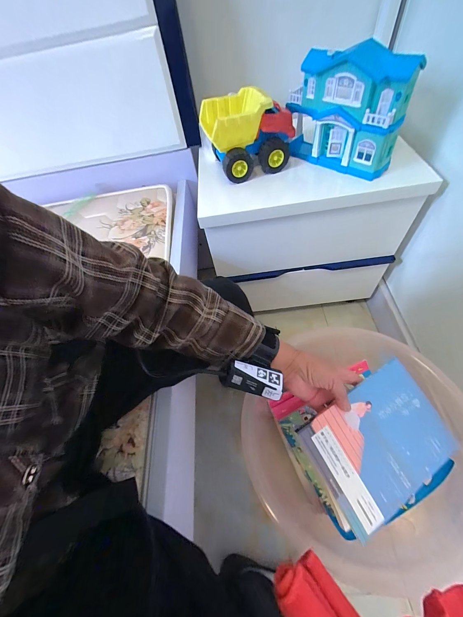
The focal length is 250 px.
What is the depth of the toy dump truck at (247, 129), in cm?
55.7
